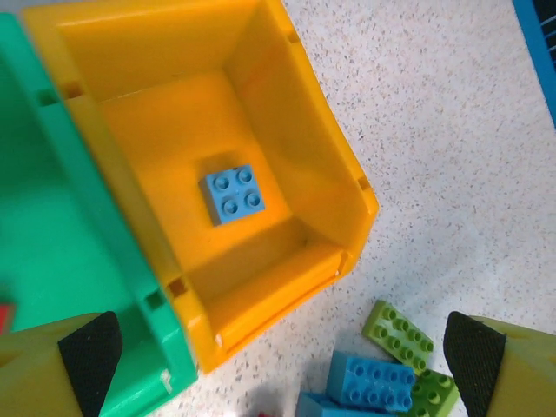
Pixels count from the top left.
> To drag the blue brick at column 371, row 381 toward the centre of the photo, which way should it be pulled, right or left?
left
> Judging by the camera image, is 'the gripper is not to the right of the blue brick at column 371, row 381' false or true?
true
